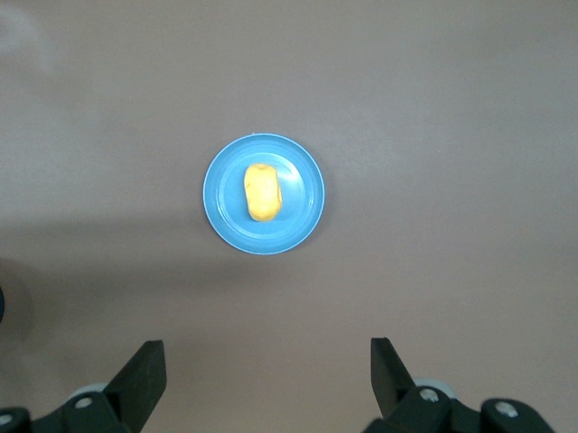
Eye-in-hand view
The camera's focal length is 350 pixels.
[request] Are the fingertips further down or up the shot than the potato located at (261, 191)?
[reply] Down.
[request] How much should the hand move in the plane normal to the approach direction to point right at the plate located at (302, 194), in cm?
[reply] 3.5 cm to the right, then 5.0 cm up.
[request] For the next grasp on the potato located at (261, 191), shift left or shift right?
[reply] Left.
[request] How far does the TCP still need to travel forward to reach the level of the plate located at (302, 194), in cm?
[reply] 42.6 cm.
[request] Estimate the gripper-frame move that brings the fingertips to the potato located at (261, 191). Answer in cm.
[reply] 3.1 cm to the left, then 5.6 cm up, then 38.3 cm forward.
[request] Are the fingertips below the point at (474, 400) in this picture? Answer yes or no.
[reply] No.
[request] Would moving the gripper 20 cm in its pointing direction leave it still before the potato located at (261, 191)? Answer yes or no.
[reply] Yes.
